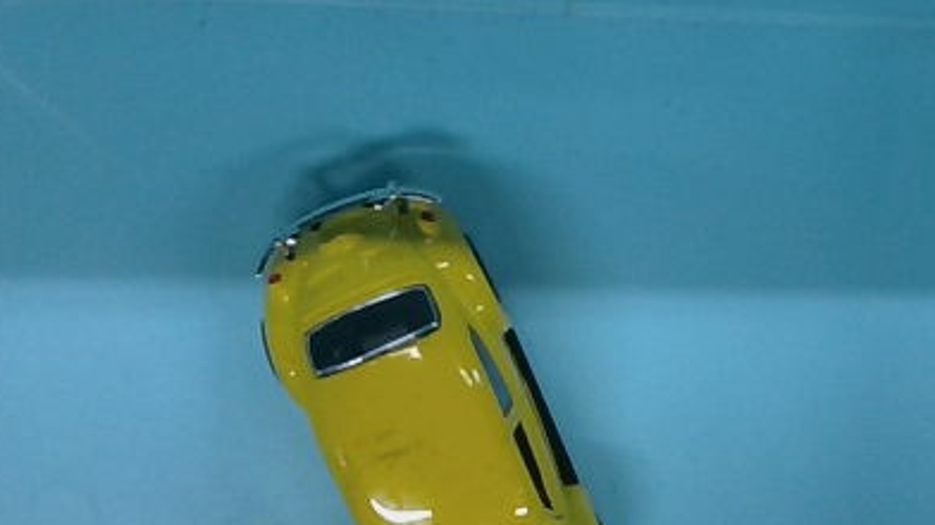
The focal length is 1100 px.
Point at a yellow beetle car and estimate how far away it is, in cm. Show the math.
Position in the image: (389, 335)
Endpoints: (339, 483), (539, 387)
Size in pixels = sqrt((539 - 339)^2 + (483 - 387)^2) = 222 px
True size ≈ 4.3 cm
Depth = focal length * true size / size in pixels = 1100 * 4.3 / 222 = 21.3 cm
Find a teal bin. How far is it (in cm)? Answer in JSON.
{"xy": [914, 230], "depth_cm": 24.0}
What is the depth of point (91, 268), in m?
0.223
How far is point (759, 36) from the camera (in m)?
0.228
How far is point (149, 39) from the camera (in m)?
0.214
